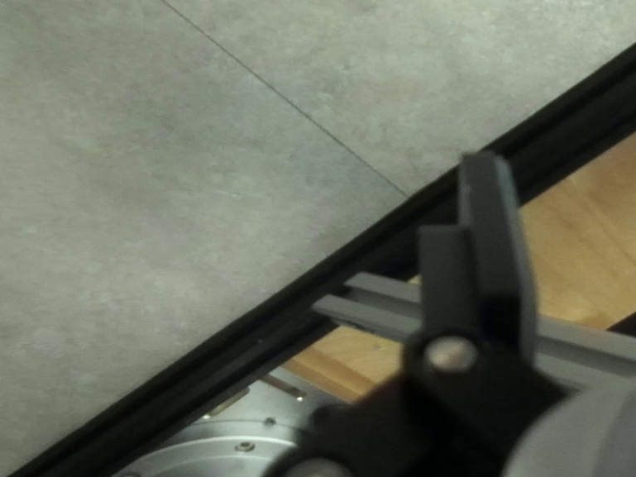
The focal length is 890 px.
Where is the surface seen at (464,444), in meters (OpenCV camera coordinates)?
(0.016, 0.023, 0.099)

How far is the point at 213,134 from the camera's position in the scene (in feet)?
1.02

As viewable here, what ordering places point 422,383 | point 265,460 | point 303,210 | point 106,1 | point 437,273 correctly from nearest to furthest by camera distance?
point 422,383 → point 437,273 → point 106,1 → point 303,210 → point 265,460

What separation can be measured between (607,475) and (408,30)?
0.23 metres

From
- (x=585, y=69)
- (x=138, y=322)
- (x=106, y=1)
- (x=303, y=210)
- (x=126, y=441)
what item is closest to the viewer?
(x=106, y=1)

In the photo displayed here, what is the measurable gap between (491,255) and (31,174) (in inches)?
9.22

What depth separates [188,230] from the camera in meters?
0.34

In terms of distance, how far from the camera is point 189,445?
0.45m

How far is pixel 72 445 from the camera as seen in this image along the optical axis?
0.43 meters

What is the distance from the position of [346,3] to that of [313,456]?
0.664 ft

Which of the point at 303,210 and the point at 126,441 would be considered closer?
the point at 303,210

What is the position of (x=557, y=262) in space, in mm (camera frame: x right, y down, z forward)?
(106, 11, 387)

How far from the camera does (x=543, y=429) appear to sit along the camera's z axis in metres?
0.08

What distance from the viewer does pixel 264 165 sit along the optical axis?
32.5 centimetres

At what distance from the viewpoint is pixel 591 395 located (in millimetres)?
81

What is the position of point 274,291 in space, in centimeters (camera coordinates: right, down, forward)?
(-1.7, 2.1, 37.4)

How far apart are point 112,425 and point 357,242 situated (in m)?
0.14

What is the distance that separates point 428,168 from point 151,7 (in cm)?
11.8

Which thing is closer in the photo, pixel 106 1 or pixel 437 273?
pixel 437 273

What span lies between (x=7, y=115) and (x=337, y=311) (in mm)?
134

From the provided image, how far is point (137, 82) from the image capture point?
0.29 m

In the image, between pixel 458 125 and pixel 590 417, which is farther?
pixel 458 125

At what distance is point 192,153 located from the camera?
0.32m
